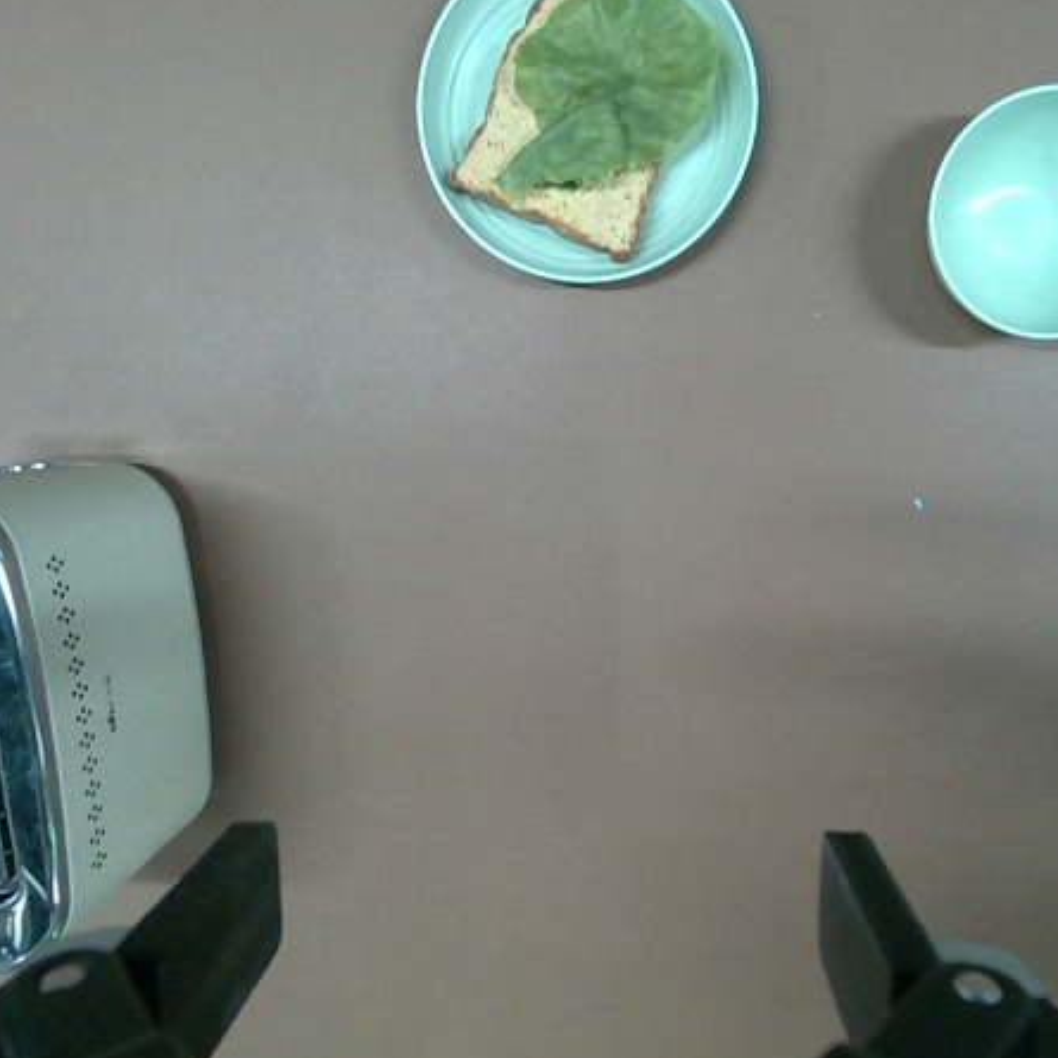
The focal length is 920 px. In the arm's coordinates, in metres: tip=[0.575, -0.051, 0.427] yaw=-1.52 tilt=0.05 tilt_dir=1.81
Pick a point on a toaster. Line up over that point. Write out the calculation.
Toaster: at (20, 714)
Where the gripper would land: (627, 565)
Error right in the image ≈ -0.288 m
Error up in the image ≈ -0.047 m
Image right, in the arm's axes = (cos(yaw), sin(yaw)) = (cos(-1.52), sin(-1.52)) = (0.051, -0.999)
Image up, in the arm's axes = (-sin(yaw), cos(yaw)) = (0.999, 0.051)
Move = error right × image right + error up × image up = -0.288 × (0.051, -0.999) + (-0.047) × (0.999, 0.051) = (-0.062, 0.285) m
Goal = tip + move = (0.575, -0.051) + (-0.062, 0.285) = (0.513, 0.234) m
Length of the move = √((-0.062)² + 0.285²) = 0.292 m
Lined up before the move (within 0.02 m)? 0.292 ≥ 0.02, so no
